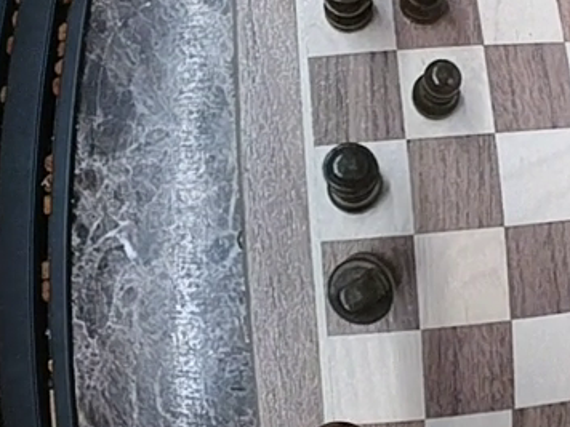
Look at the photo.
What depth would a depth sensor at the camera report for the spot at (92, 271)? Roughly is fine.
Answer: The camera is 0.21 m from the spot at (92, 271).
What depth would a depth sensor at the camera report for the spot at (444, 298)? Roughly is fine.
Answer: The camera is 0.17 m from the spot at (444, 298).
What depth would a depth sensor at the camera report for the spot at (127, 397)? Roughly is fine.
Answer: The camera is 0.21 m from the spot at (127, 397).
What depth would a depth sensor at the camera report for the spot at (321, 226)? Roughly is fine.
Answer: The camera is 0.18 m from the spot at (321, 226).
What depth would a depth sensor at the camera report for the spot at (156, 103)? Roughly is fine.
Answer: The camera is 0.21 m from the spot at (156, 103).
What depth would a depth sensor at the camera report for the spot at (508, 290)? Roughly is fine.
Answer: The camera is 0.16 m from the spot at (508, 290).
